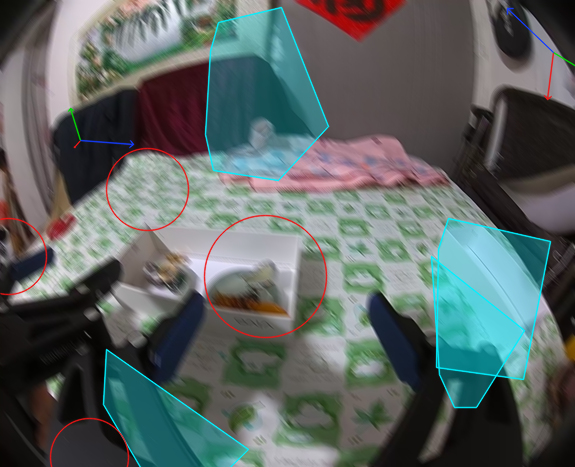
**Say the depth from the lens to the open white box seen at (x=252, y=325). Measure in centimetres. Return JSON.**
{"answer_cm": 15.1}

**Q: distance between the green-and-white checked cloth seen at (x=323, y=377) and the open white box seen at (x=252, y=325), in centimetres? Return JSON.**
{"answer_cm": 6.9}

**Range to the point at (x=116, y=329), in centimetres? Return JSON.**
{"answer_cm": 15.8}

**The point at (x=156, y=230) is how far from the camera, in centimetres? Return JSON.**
{"answer_cm": 23.1}

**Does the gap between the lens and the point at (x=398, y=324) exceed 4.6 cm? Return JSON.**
{"answer": true}

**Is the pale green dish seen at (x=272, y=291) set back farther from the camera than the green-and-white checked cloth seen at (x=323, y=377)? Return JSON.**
{"answer": true}

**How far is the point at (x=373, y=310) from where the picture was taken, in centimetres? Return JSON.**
{"answer_cm": 9.8}

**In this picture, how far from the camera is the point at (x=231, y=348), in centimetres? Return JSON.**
{"answer_cm": 16.1}

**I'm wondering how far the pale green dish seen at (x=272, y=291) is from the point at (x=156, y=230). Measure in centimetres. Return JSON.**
{"answer_cm": 15.6}

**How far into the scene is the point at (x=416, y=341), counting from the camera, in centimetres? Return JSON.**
{"answer_cm": 6.4}

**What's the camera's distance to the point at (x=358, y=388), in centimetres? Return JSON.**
{"answer_cm": 13.1}

